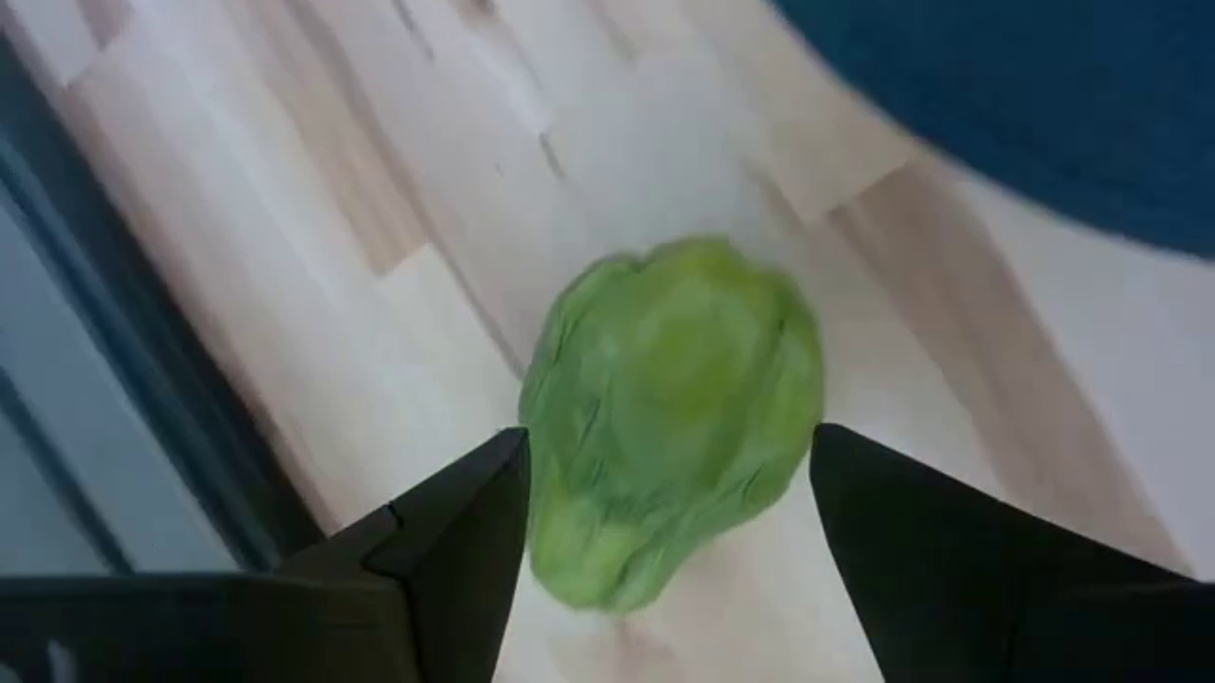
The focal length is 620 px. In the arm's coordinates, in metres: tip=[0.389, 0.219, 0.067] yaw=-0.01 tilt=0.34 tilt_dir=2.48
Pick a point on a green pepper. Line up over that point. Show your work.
Green pepper: pixel (669, 406)
Where the gripper would land: (683, 433)
Error right in the picture ≈ -0.003 m
Error up in the picture ≈ 0.005 m
Picture right, in the arm's axes = (cos(yaw), sin(yaw)) = (cos(-0.01), sin(-0.01)) = (1.000, -0.010)
Picture up, in the arm's axes = (-sin(yaw), cos(yaw)) = (0.010, 1.000)
Move = error right * picture right + error up * picture up = -0.003 * (1.000, -0.010) + 0.005 * (0.010, 1.000) = (-0.003, 0.005) m
Target = tip + move = (0.389, 0.219) + (-0.003, 0.005) = (0.386, 0.224) m
Distance to move = sqrt((-0.003)^2 + 0.005^2) = 0.006 m
Lined up to begin with (within 0.02 m)? 0.006 < 0.02, so yes
